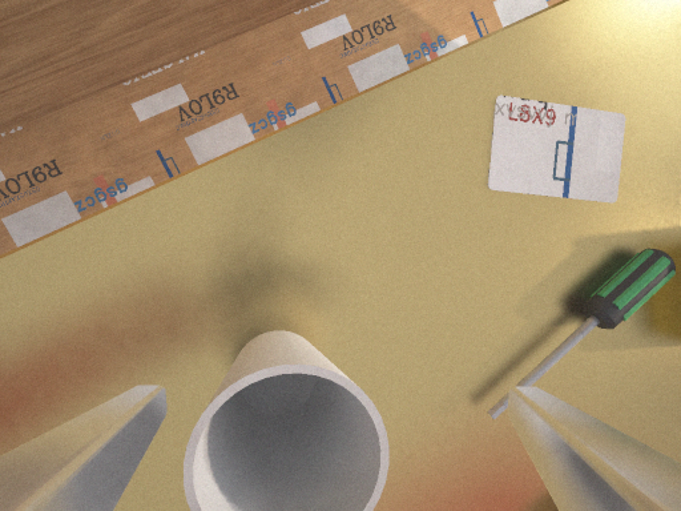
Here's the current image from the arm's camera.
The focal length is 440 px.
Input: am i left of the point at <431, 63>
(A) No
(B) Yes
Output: (B)
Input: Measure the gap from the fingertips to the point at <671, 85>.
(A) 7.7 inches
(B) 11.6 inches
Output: (B)
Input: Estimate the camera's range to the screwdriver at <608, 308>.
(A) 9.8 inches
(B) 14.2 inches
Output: (A)
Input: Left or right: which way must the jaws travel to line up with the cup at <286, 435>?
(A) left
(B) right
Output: (A)
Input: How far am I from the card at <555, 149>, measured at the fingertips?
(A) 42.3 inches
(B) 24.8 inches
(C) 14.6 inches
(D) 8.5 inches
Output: (D)
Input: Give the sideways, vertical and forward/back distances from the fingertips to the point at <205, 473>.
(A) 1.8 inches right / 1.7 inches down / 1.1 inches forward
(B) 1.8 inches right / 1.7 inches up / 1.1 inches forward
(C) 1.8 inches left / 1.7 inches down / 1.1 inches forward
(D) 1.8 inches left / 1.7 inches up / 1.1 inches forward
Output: (C)
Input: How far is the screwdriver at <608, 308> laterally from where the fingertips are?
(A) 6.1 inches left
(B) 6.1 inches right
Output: (B)
